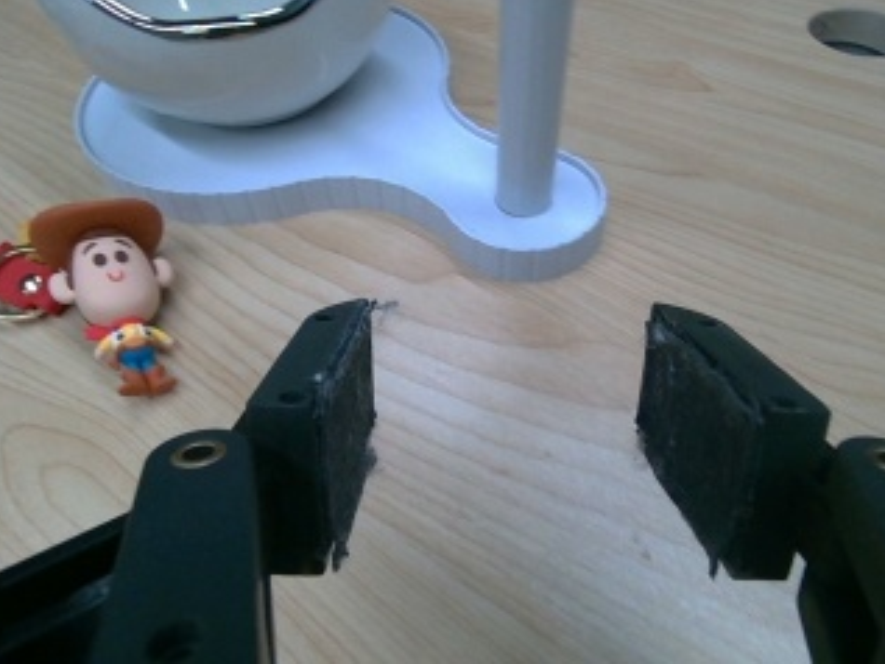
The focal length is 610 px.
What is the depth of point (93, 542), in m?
0.065
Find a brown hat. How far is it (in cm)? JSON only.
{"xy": [129, 216], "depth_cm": 20.2}
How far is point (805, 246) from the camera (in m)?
0.215
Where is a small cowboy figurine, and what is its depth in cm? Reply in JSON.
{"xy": [93, 238], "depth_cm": 19.7}
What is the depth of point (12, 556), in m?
0.160
